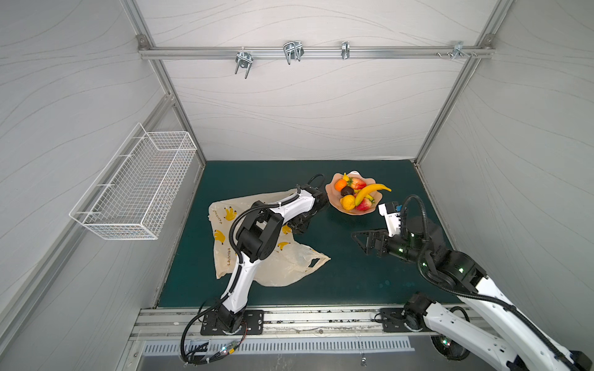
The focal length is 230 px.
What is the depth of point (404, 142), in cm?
119.4
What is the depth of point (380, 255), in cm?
59.0
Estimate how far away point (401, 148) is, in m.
1.23
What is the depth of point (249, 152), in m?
1.23
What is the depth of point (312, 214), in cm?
78.9
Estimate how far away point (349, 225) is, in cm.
101.6
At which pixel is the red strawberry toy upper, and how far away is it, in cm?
(357, 183), 104.2 cm
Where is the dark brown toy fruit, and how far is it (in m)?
(347, 190), 1.055 m
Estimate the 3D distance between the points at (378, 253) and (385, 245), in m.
0.03
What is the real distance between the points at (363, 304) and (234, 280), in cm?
47.2
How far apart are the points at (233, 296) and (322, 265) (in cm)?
35.6
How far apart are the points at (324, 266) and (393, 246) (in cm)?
33.4
